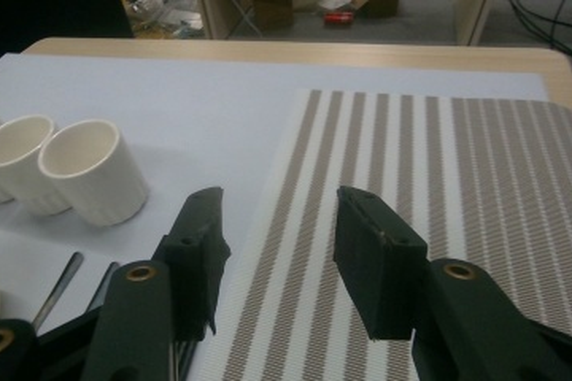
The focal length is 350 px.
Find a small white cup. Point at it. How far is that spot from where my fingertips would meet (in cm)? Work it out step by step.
Where the fingertips would meet: at (276, 211), depth ≈ 11.2 cm
Small white cup: at (91, 169), depth ≈ 23.9 cm
Ahead = object depth - fingertip depth = 23.9 - 11.2 = 12.7 cm
Right of the fingertips ≈ -11.8 cm
Down from the fingertips ≈ -2.2 cm
Total distance = √(ahead² + right² + down²) = √(12.7² + (-11.8)² + (-2.2)²) = 17.5 cm
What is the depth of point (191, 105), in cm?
38.6
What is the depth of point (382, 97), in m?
0.345
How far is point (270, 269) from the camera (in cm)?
24.4
